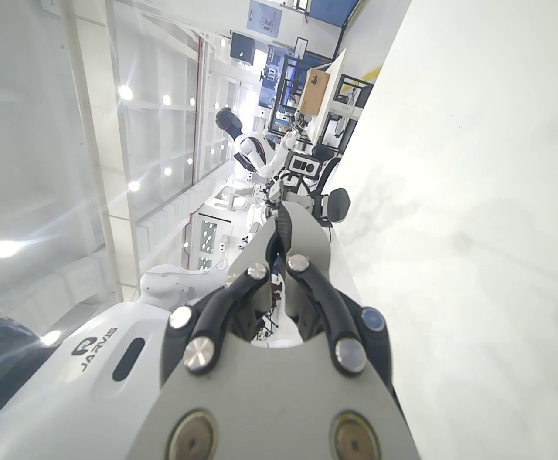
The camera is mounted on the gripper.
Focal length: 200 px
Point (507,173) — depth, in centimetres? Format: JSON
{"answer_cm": 17}

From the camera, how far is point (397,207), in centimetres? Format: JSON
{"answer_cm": 30}

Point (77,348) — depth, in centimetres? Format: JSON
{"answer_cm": 34}

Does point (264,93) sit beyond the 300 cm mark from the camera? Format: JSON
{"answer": true}

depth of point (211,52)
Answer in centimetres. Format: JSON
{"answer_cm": 428}

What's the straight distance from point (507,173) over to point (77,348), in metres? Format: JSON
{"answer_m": 0.65}

